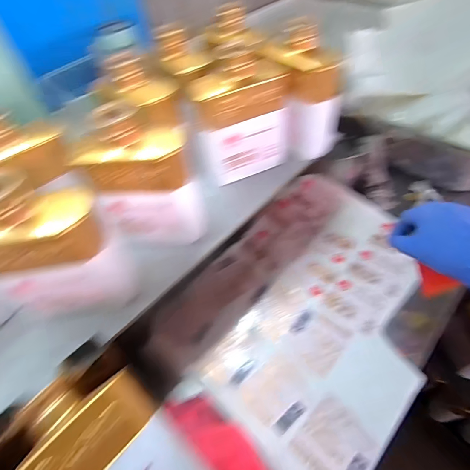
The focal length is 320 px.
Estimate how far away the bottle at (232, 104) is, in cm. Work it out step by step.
Edge pixels: (230, 40), (230, 183)
Actual span ≈ 18.2 cm
Apparent span = 183 - 40 = 143 px
Distance = focal length × actual span / apparent span = 320 × 18.2 / 143 = 40.7 cm
